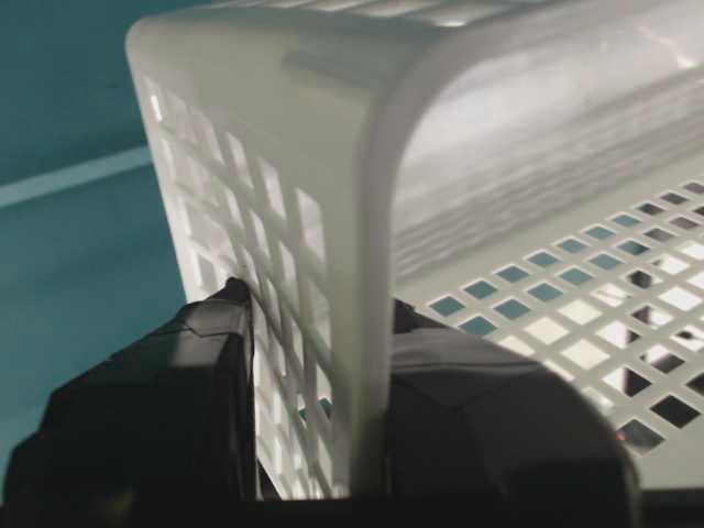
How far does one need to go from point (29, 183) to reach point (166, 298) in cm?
12.8

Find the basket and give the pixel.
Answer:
[374, 220]

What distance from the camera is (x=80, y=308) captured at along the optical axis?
1.569ft

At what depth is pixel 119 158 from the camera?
0.457m

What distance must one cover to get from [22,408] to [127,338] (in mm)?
82

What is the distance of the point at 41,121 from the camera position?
1.388 feet

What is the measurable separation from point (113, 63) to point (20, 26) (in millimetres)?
57

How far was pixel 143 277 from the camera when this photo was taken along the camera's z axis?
496mm

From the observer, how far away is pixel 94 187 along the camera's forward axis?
0.454 m

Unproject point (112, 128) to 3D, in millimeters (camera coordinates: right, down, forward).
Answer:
(-145, -84, 448)

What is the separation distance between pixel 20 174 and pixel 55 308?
95mm

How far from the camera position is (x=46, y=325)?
469mm

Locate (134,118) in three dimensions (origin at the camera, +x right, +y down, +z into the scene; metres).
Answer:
(-0.133, -0.092, 0.453)

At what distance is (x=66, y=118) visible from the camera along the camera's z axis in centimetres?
43.0

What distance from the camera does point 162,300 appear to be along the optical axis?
0.510 meters
